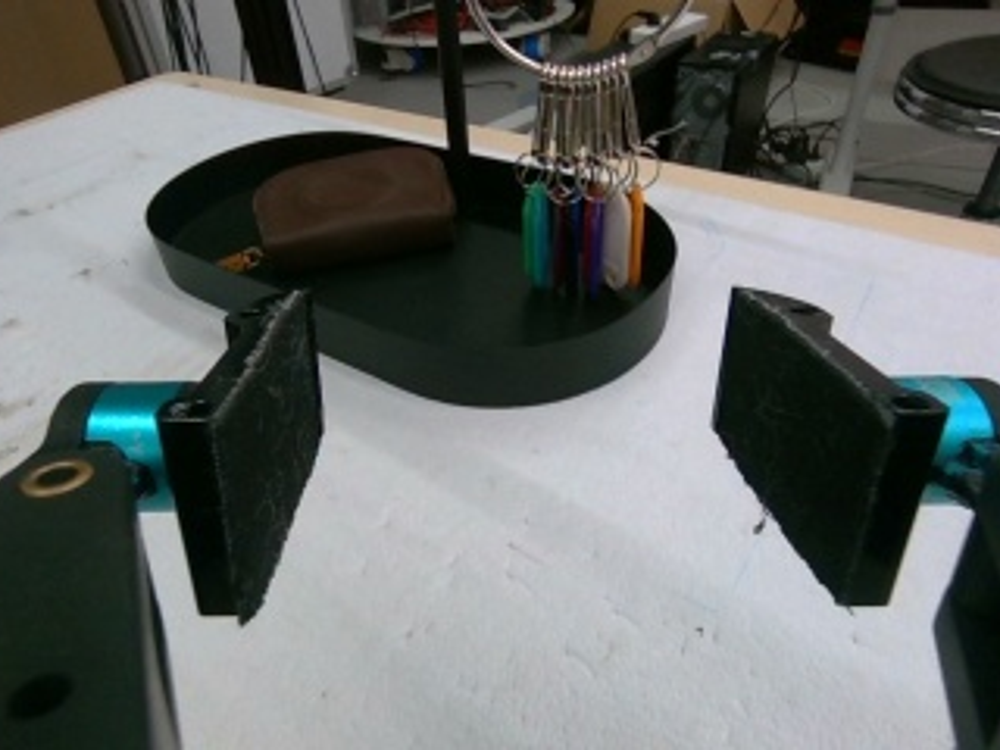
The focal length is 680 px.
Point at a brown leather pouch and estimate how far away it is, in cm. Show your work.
Position in the image: (360, 207)
Endpoints: (260, 224), (451, 191)
Size in pixels = sqrt((451 - 260)^2 + (224 - 191)^2) = 194 px
Actual size: about 10.1 cm
Distance = focal length * actual size / size in pixels = 680 * 10.1 / 194 = 35.4 cm
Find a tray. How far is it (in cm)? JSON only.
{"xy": [435, 320], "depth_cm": 31.9}
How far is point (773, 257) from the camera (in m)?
0.341
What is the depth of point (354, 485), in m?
0.245
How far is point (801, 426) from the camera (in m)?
0.092
